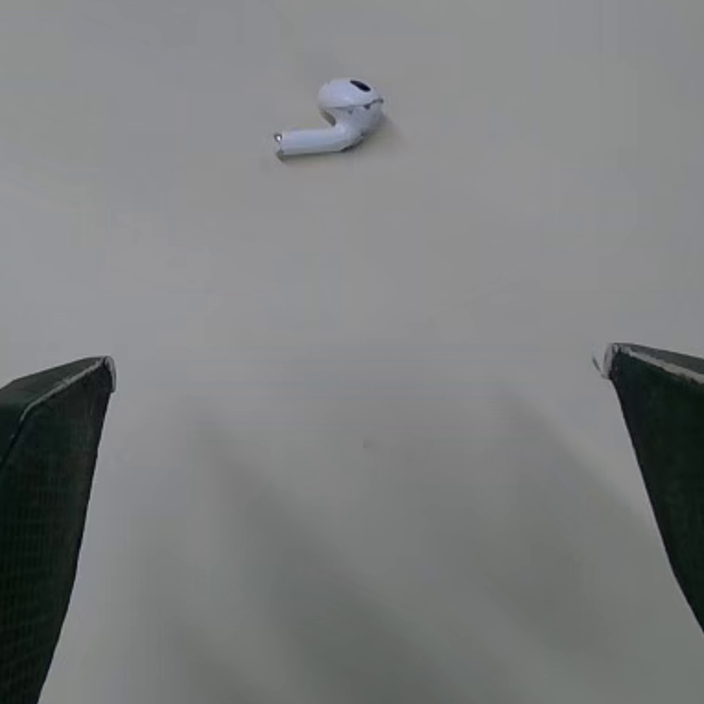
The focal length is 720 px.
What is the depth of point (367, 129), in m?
0.200
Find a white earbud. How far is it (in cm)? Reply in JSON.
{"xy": [351, 105], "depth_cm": 19.9}
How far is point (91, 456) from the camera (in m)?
0.096
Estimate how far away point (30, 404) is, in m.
0.075
